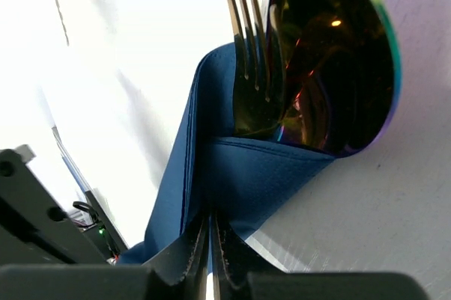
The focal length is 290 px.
* **lateral gap to the shiny copper fork at [252, 67]:** Right: 16 mm.
* **the shiny copper fork at [252, 67] distance from viewpoint:** 105 mm.
